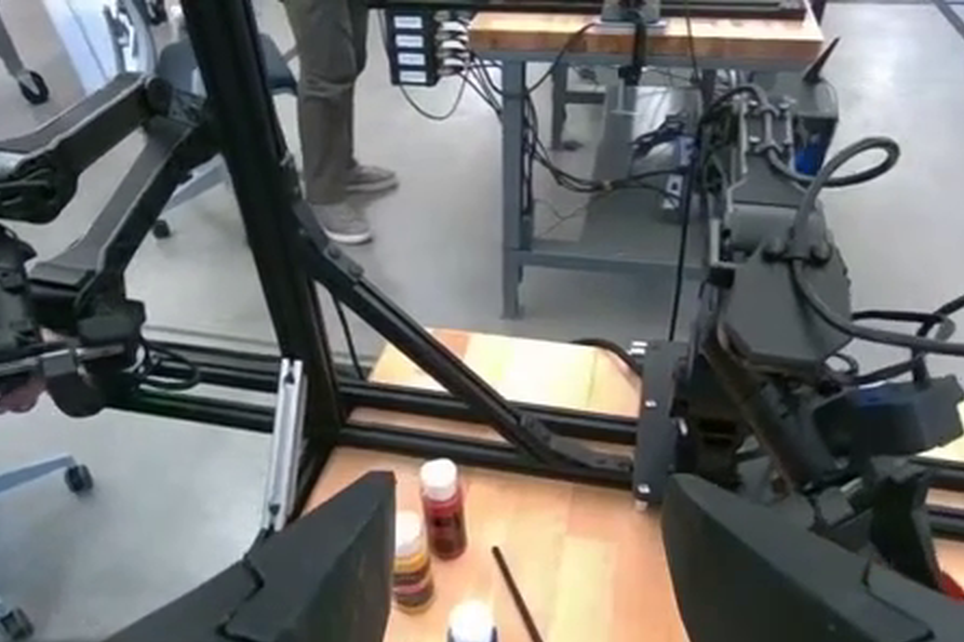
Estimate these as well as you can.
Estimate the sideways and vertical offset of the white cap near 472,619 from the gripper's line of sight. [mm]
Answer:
11 mm to the left and 243 mm down, roughly.
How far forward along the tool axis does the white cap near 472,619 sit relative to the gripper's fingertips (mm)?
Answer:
Looks like 272 mm.
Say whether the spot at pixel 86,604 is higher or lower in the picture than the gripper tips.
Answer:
In the picture, the spot at pixel 86,604 appears lower than the gripper tips.
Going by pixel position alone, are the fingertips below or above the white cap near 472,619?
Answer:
In the photo, the fingertips are above the white cap near 472,619.
